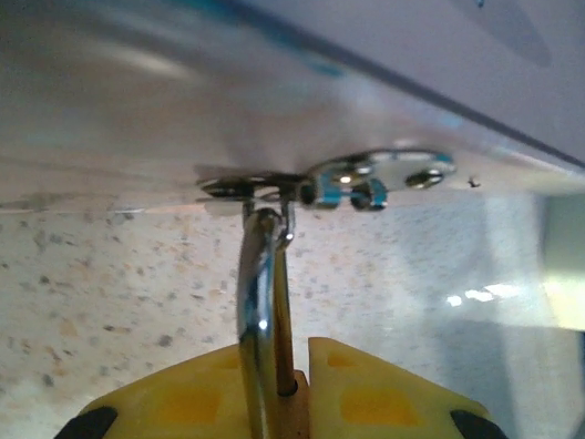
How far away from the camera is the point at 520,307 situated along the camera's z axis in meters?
0.36

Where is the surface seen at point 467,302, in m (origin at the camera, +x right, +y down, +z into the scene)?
(0.111, 0.052, 0.279)

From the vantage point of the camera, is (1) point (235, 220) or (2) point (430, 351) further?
(2) point (430, 351)

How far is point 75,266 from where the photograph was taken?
103 millimetres

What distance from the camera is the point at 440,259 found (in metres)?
0.25

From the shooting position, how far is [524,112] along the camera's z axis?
0.231 ft

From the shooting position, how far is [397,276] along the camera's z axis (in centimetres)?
21.6

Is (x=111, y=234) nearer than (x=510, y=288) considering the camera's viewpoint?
Yes

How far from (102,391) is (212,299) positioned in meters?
0.04

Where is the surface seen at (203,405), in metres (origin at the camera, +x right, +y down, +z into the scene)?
(-0.014, 0.030, 0.070)

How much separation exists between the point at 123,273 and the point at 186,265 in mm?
20

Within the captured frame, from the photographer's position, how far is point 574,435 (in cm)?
46.2

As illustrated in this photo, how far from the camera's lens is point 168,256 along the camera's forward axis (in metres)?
0.12

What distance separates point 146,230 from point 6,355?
0.142ft

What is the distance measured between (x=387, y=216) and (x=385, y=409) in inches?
5.93

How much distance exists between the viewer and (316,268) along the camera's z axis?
17.1cm

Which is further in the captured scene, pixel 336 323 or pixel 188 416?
pixel 336 323
